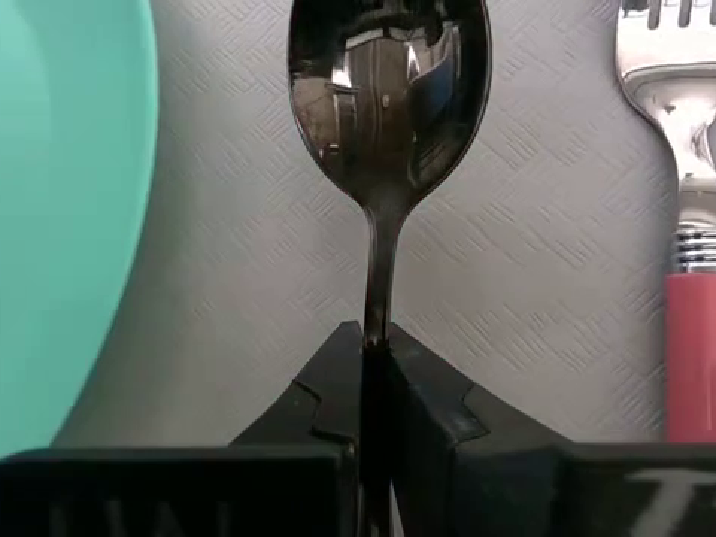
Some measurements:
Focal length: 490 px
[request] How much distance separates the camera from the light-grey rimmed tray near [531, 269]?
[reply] 110 mm.
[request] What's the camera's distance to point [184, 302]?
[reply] 120 mm.
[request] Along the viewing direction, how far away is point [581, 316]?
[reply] 107 mm.
